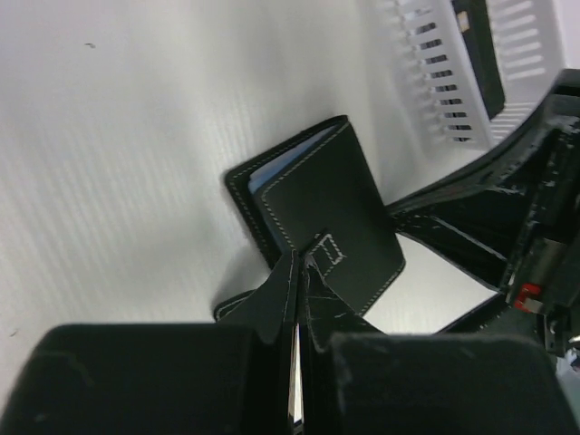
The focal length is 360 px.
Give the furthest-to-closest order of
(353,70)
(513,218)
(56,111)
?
1. (353,70)
2. (513,218)
3. (56,111)

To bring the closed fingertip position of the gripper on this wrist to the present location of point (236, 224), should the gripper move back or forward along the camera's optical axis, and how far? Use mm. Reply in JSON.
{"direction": "forward", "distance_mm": 39}

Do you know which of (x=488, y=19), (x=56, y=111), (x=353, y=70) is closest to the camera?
(x=56, y=111)

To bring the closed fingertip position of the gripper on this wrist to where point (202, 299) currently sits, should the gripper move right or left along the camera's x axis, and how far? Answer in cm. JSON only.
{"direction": "left", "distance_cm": 4.9}

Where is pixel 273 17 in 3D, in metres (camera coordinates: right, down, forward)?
(-0.011, -0.103, 0.180)

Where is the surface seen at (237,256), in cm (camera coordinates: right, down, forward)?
(-3.1, 2.1, 19.1)

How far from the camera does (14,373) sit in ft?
0.493

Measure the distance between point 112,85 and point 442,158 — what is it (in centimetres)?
21.4

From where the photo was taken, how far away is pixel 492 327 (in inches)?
12.46

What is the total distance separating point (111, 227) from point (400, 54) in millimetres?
196

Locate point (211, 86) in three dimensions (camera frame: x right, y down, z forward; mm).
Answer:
(-40, -64, 171)

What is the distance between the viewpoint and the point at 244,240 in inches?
7.56

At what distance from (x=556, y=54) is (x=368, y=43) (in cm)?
14.4

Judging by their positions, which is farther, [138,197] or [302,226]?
[302,226]

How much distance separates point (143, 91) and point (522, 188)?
17.5cm

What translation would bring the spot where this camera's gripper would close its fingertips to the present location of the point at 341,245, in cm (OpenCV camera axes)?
(2.5, -0.4, 5.0)

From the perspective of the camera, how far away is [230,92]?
6.93 inches

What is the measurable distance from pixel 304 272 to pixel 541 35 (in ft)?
0.842

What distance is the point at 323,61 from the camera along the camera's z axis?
0.650 ft

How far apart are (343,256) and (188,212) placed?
0.289 ft

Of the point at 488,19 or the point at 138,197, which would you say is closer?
the point at 138,197

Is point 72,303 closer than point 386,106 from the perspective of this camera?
Yes

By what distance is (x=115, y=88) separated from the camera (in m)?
0.152

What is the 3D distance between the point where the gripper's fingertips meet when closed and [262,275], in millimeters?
56

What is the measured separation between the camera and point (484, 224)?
0.606 feet

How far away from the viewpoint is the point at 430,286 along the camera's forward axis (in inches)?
10.72

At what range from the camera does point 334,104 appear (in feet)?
0.676
